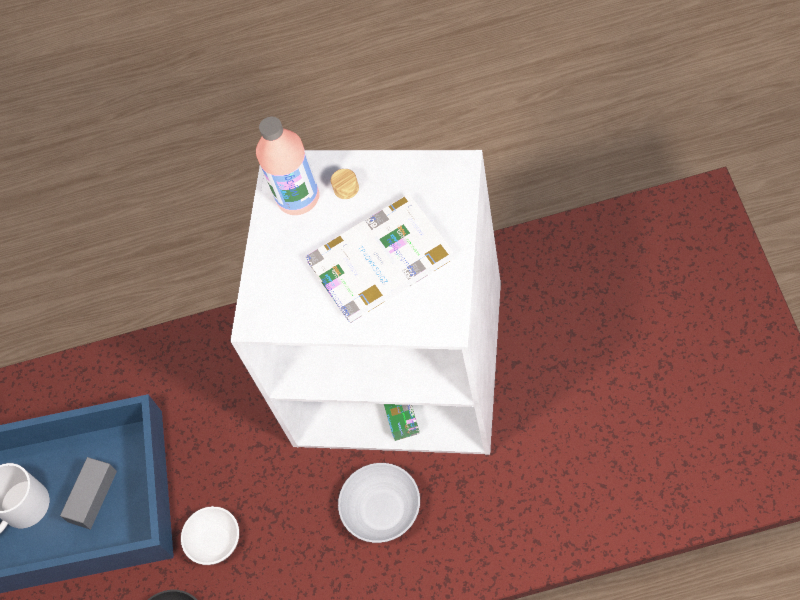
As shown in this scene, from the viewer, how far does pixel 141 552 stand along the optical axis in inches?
78.46

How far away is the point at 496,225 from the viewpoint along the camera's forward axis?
129.60 inches

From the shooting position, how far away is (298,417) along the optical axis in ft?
6.88

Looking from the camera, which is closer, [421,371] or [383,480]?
[421,371]

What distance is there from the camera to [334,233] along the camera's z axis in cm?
179.7

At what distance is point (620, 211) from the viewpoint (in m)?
2.22

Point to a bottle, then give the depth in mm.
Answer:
[286, 168], 1715 mm

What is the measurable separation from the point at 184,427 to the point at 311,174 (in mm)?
587

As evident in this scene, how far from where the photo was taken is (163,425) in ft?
7.06

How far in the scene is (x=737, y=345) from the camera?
6.813 feet

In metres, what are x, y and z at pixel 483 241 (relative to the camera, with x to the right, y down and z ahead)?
(0.123, -0.086, 1.875)

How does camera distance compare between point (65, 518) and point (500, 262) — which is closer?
point (65, 518)

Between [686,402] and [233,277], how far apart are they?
1.58 m

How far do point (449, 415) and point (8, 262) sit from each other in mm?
1806

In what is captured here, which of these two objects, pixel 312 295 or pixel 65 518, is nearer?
pixel 312 295

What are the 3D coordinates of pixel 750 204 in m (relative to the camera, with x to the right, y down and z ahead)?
(0.889, -0.242, 3.219)

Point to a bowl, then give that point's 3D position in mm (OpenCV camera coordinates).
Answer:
[379,502], at (-33, 324, 2033)

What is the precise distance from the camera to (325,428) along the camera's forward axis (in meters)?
2.10

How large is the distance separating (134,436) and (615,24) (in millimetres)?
2006
